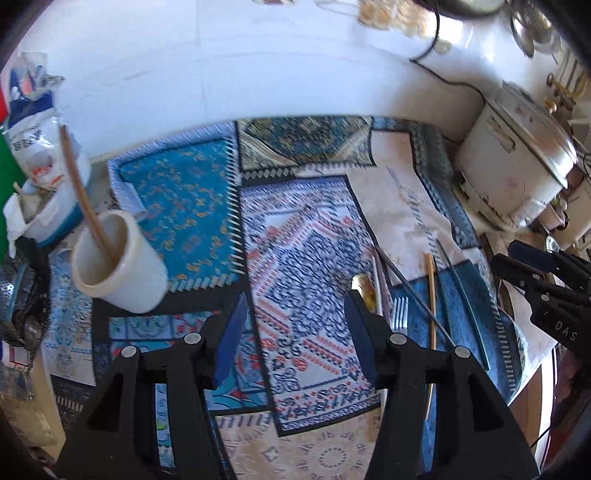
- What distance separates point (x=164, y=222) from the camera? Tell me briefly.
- The z-distance from the camera to point (x=164, y=222) is 0.278 m.
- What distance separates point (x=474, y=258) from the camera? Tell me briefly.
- The z-distance from the camera to point (x=474, y=258) is 0.304 m.
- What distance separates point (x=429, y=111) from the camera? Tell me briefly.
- The z-distance from the camera to point (x=429, y=111) is 0.351 m.
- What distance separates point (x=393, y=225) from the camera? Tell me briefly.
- The z-distance from the camera to point (x=393, y=225) is 0.316 m.
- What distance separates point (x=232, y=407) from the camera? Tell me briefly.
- The z-distance from the camera to point (x=232, y=407) is 0.179 m.
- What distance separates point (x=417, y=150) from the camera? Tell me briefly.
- The z-distance from the camera to point (x=417, y=150) is 0.385 m.
